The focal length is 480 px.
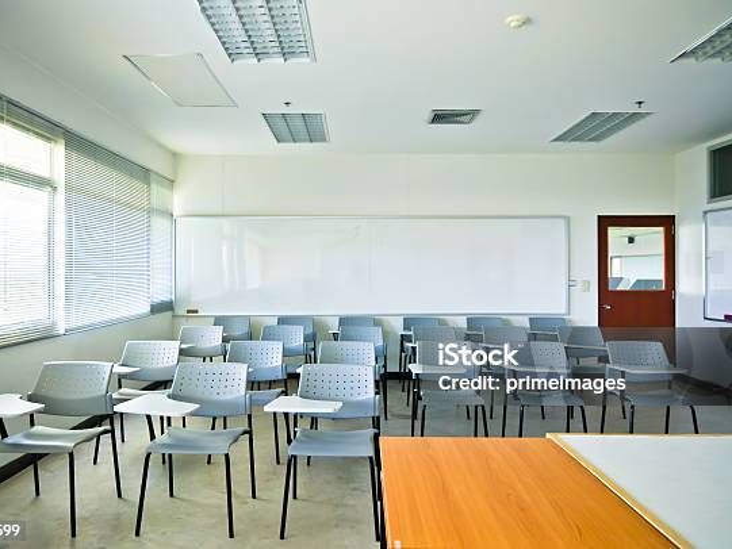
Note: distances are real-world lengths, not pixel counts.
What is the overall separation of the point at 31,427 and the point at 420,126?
459cm

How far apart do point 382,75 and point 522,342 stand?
3.22m

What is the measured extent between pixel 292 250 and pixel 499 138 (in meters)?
3.09

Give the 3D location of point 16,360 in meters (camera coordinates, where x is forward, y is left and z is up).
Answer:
(3.52, 2.64, -0.65)

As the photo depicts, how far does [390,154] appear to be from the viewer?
6.76 metres

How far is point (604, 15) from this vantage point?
317 cm

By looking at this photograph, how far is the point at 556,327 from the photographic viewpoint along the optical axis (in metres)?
6.37

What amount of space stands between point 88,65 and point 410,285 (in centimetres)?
451

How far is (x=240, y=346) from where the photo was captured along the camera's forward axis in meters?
4.18

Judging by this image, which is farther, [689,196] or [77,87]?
[689,196]

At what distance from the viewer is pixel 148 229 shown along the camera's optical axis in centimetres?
591

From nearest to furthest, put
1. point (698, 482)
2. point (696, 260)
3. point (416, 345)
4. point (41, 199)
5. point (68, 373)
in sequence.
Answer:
point (698, 482), point (68, 373), point (41, 199), point (416, 345), point (696, 260)

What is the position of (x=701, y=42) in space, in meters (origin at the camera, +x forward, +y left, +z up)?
(3.54, -2.41, 1.67)

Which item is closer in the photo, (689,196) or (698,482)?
(698,482)

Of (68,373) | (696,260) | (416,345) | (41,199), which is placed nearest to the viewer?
(68,373)

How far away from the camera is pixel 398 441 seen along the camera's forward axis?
1882mm

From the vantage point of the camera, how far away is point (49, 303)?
13.1 feet

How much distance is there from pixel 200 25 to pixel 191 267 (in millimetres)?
4029

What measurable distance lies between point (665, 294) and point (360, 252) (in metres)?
4.36

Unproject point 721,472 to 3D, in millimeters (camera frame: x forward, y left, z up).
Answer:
(1581, -1138, -635)

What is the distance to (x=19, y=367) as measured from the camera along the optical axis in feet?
11.7

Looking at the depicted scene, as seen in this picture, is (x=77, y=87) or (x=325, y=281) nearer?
(x=77, y=87)

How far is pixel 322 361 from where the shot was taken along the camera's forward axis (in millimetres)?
3968
